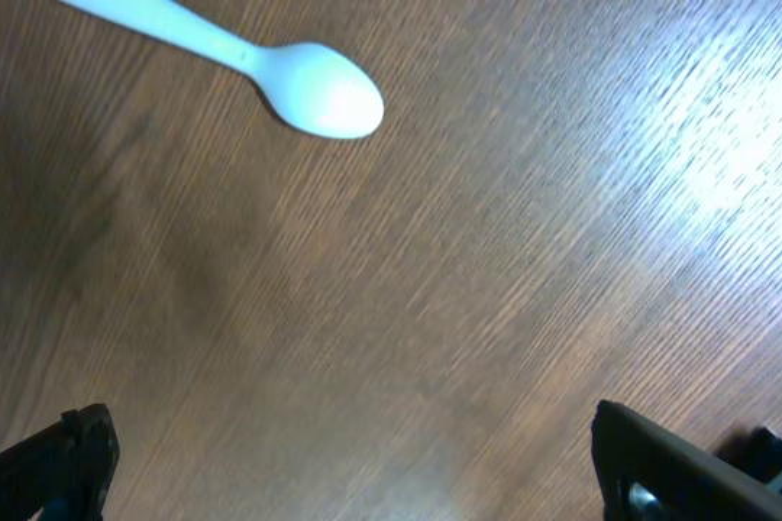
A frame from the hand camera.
1. From the fingertips, how would one move along the gripper's axes to arrive at the pale blue utensil handle? I need it in centimetres.
left: 6.6 cm, then up: 8.0 cm, then forward: 14.3 cm
2. From the fingertips, how would one move along the gripper's axes to arrive at the white spoon? I need it in centimetres.
left: 0.9 cm, then up: 5.3 cm, then forward: 12.8 cm
